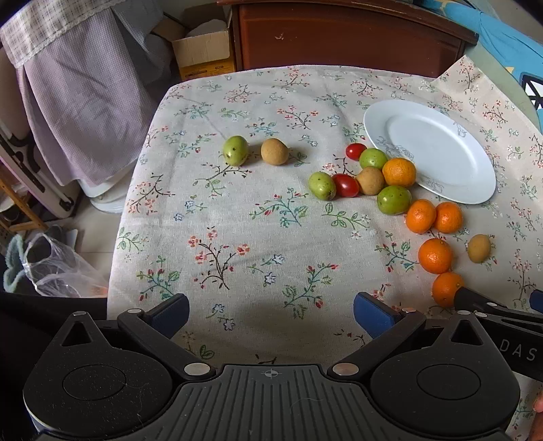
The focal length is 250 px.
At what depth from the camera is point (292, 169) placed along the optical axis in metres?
0.262

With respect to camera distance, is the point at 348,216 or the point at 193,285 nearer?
the point at 193,285

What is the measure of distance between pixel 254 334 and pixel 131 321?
108 mm

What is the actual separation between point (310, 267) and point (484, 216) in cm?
23.1

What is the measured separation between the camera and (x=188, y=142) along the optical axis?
290 mm

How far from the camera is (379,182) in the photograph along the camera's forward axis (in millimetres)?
224

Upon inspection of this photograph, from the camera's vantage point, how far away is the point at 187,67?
0.469 meters

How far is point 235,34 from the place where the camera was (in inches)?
12.85

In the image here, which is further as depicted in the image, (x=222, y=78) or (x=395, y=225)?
(x=222, y=78)

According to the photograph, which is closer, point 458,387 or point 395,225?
point 458,387

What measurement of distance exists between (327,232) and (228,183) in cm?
11.1

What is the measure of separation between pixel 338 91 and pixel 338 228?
26.1 centimetres

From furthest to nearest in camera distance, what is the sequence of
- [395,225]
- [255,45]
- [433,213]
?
[255,45]
[395,225]
[433,213]

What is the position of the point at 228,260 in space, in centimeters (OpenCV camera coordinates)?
(-3.6, 2.1, 20.6)

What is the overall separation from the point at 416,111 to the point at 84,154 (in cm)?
66.0

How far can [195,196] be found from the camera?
0.800ft

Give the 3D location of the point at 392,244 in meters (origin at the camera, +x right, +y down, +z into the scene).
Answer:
(0.109, 0.009, 0.212)

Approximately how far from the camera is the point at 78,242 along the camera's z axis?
602 mm

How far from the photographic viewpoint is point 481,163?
26.1 centimetres

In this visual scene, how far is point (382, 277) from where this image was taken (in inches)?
7.62

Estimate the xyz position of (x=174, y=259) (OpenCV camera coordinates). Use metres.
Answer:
(-0.084, 0.022, 0.207)

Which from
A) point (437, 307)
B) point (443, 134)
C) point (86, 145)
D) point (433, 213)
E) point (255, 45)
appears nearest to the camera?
point (437, 307)
